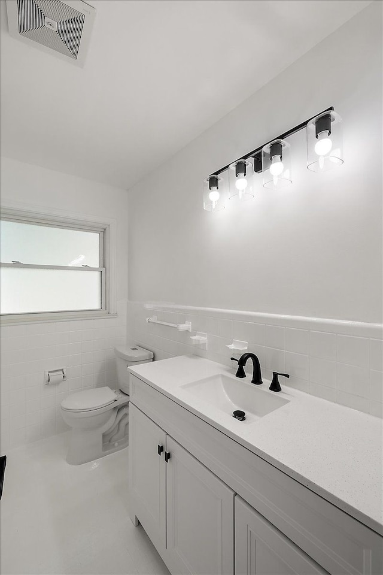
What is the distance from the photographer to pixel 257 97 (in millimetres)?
1489

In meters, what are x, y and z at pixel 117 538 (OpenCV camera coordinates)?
(-0.40, 1.34, 1.45)

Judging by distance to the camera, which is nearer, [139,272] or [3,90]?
[3,90]

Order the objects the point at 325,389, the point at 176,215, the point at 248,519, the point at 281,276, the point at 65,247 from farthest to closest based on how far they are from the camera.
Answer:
the point at 65,247
the point at 176,215
the point at 281,276
the point at 325,389
the point at 248,519

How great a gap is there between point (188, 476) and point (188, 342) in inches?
36.7

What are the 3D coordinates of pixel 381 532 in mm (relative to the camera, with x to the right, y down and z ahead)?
(374, 483, 533)

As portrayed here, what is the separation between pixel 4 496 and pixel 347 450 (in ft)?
6.84

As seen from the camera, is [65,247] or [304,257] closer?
[304,257]

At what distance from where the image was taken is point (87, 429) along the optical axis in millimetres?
2082

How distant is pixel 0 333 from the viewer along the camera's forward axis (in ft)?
7.21

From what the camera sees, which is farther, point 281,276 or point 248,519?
point 281,276

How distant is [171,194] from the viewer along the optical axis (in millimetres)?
2205

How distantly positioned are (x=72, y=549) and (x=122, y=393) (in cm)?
112

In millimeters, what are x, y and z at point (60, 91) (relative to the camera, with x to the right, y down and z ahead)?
(-733, -1093, 1510)

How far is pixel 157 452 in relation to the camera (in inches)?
51.3

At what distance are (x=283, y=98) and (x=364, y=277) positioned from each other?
984mm

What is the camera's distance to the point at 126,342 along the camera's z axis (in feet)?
9.37

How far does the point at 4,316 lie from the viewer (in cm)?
223

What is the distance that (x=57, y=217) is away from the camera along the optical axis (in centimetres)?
247

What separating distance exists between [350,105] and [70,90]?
4.68 ft

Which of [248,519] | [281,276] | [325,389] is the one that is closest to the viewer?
[248,519]

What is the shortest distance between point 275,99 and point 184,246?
1039mm

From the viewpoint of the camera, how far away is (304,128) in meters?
1.24
